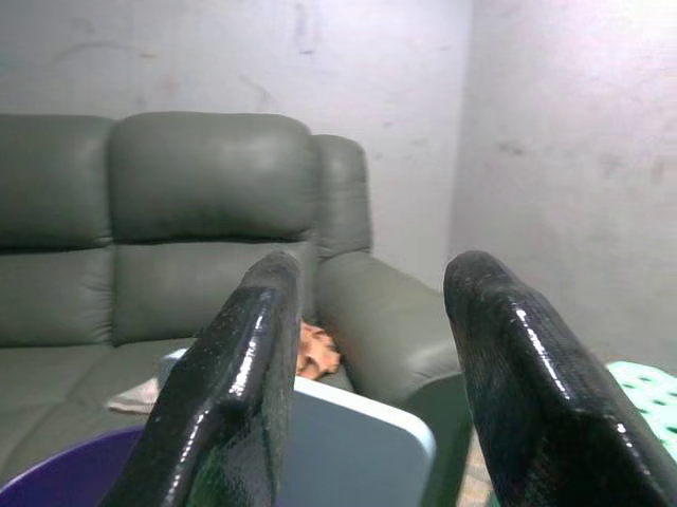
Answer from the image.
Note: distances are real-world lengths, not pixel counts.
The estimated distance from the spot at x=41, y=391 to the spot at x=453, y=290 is 100.4 centimetres.
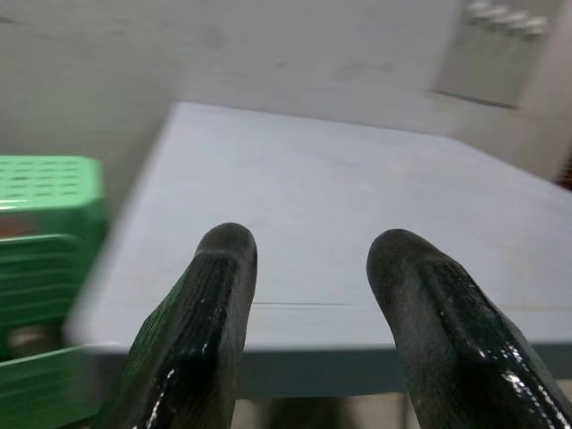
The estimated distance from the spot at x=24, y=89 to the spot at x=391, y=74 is 90.8 centimetres.
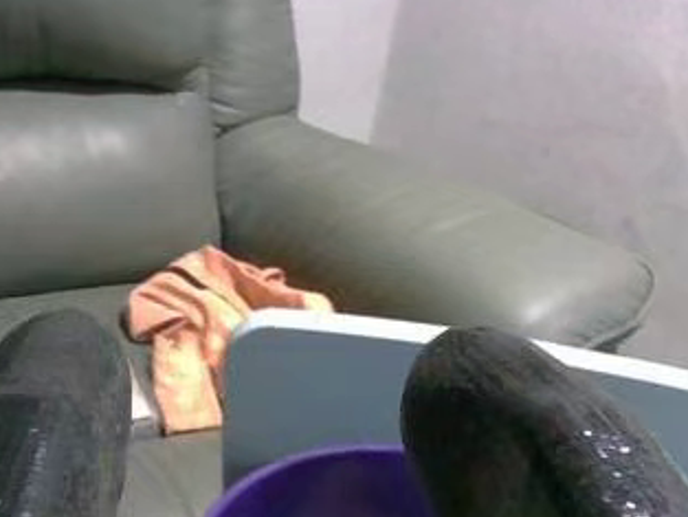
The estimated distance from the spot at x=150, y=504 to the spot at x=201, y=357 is 22.8 centimetres.
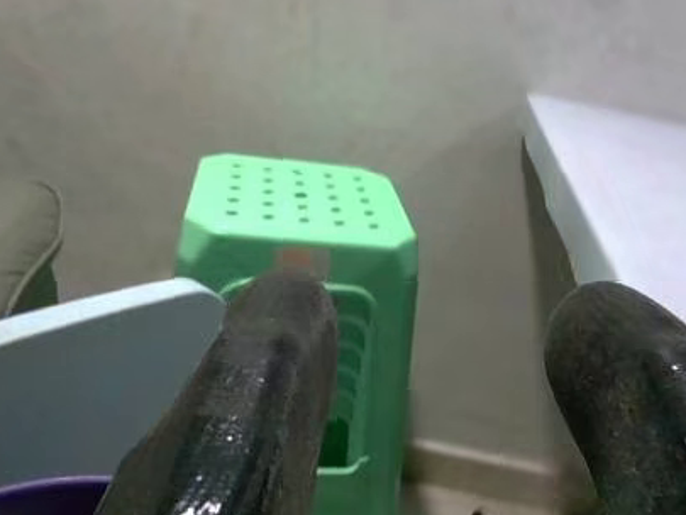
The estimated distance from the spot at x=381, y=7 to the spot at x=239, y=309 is 93.6 centimetres.
